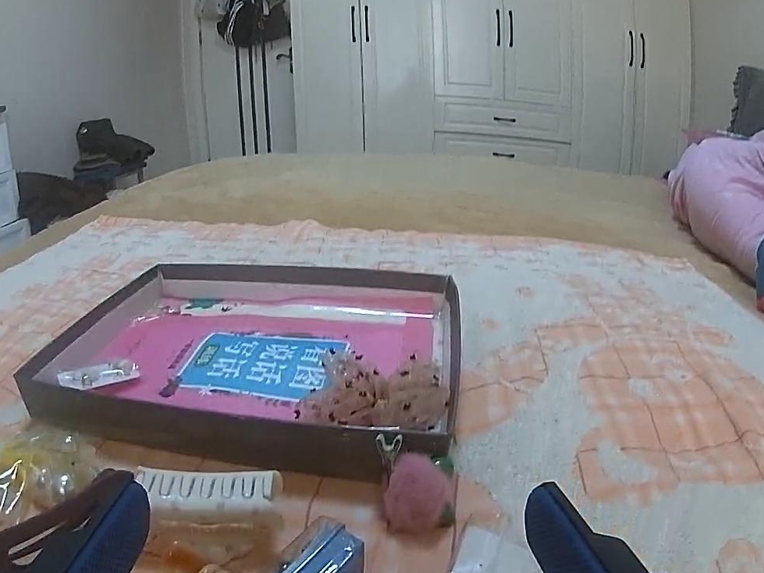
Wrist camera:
Farther one, the blue packet or the white comb clip at (x=208, y=486)? Return JSON.
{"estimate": "white comb clip"}

Farther one, the dark red hair clip at (x=29, y=538) or the shallow brown box? Return JSON.
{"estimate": "shallow brown box"}

Farther one, the pink plush strawberry or the white wardrobe? Return JSON.
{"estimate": "white wardrobe"}

What's the actual width across the pink plush strawberry (cm)? Return JSON.
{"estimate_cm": 3.5}

